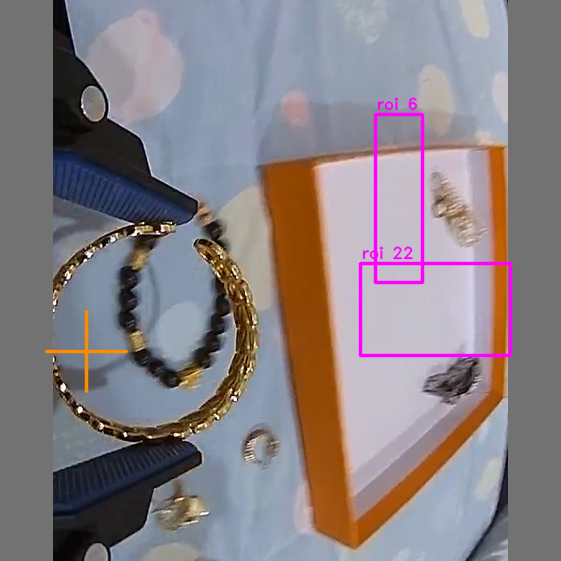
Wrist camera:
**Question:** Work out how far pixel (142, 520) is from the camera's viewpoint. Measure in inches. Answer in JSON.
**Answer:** {"value_in": 3.4}

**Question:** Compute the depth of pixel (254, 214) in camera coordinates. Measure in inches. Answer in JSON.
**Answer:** {"value_in": 8.4}

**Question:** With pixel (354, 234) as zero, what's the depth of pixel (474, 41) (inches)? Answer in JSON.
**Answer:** {"value_in": 3.0}

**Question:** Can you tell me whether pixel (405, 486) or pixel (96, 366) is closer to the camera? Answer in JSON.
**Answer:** {"value": "pixel (96, 366)"}

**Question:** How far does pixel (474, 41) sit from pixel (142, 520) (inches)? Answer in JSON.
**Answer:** {"value_in": 15.4}

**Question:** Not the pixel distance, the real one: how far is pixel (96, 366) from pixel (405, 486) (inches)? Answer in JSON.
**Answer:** {"value_in": 8.4}

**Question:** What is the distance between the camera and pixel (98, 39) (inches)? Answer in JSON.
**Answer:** {"value_in": 6.2}

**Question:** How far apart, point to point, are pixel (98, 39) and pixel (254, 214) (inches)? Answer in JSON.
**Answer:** {"value_in": 3.9}

